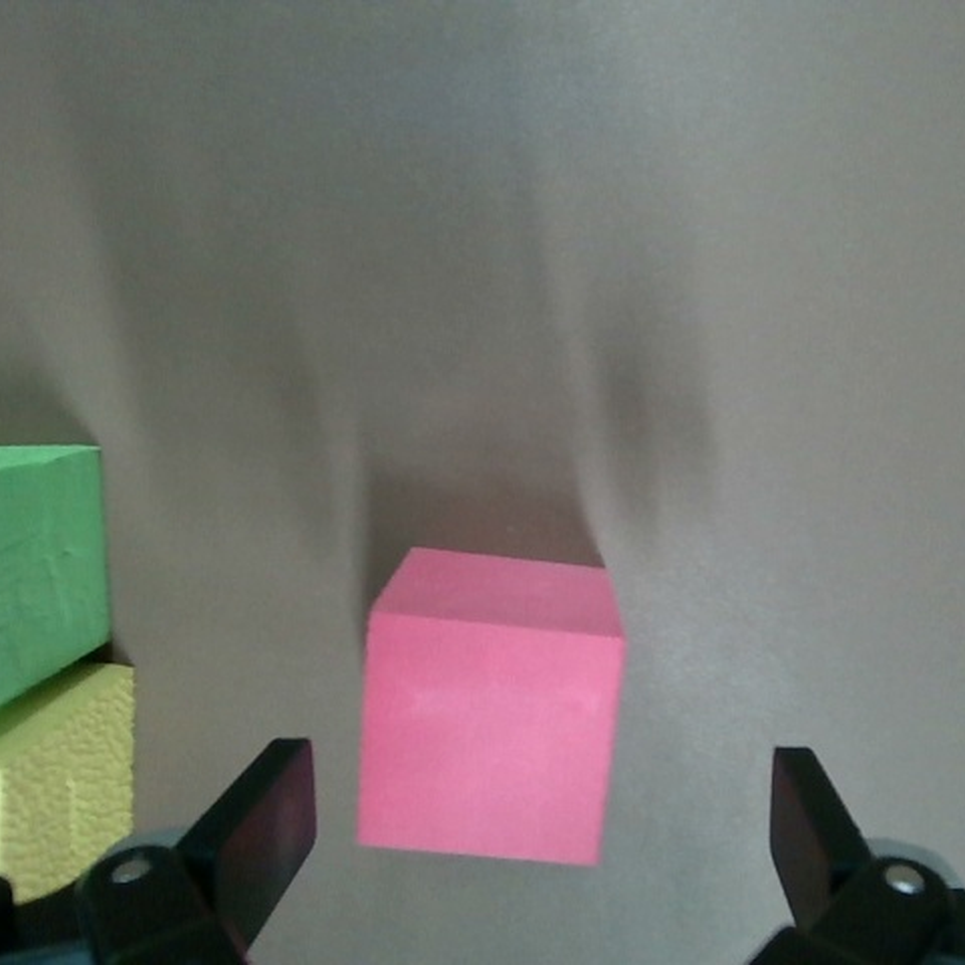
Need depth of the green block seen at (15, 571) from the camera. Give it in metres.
0.192 m

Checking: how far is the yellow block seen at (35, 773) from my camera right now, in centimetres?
19.2 cm

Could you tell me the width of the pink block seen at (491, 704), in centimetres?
5.8 cm

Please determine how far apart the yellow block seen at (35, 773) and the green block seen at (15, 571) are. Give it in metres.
0.050 m

